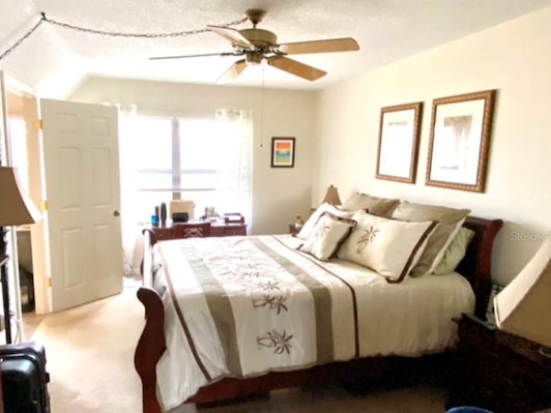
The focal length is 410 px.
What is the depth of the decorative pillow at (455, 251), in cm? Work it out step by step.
Edge pixels: (470, 229), (439, 275)
Real size ≈ 37.8 cm
Size in the image = √((470 − 439)² + (275 − 229)²) = 55 px
Distance = focal length × real size / size in the image = 410 × 37.8 / 55 = 281.8 cm
